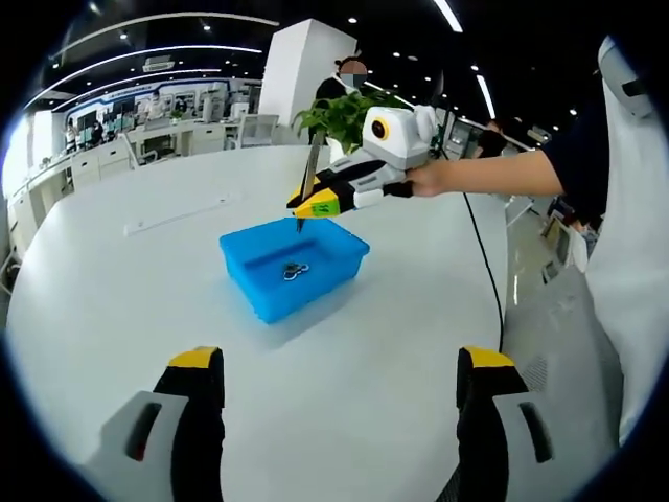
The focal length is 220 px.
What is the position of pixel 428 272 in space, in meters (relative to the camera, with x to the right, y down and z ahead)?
(0.159, 0.035, 0.370)

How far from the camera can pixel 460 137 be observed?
4.649m

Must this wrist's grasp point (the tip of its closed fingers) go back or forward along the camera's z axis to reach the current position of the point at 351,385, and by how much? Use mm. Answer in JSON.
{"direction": "forward", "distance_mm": 72}

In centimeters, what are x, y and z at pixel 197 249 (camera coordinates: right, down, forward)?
(-22.6, -0.5, 30.1)

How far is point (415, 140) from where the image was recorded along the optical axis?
0.218 meters

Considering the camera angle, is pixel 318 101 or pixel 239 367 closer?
pixel 239 367

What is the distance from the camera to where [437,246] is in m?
0.461

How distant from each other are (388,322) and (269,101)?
12.082 ft

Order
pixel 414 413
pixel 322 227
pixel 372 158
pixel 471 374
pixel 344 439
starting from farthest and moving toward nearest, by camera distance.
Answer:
pixel 322 227
pixel 372 158
pixel 414 413
pixel 344 439
pixel 471 374

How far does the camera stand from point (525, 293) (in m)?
1.706

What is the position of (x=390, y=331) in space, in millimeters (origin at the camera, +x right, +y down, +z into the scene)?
(63, 96, 253)

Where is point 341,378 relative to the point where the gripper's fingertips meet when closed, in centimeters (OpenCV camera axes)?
(-0.1, 6.5, 7.7)

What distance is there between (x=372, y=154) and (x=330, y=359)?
0.248 metres

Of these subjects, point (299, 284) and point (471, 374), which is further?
point (299, 284)

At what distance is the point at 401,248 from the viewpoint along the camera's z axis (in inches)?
16.58

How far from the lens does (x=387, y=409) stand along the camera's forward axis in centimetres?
16.9

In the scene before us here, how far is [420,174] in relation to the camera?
258mm

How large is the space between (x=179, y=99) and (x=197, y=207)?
19.297 feet

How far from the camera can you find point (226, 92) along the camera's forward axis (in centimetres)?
407.0

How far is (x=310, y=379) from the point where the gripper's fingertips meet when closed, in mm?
99

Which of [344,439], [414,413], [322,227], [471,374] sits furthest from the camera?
[322,227]

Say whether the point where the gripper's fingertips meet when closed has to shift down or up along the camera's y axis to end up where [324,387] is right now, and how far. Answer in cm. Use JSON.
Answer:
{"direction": "down", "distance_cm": 6.9}

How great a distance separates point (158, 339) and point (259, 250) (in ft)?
0.625

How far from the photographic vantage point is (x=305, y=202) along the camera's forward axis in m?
0.232

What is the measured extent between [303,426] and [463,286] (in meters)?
0.345

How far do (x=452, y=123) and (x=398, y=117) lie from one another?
6272 millimetres

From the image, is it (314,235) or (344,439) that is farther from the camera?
(314,235)
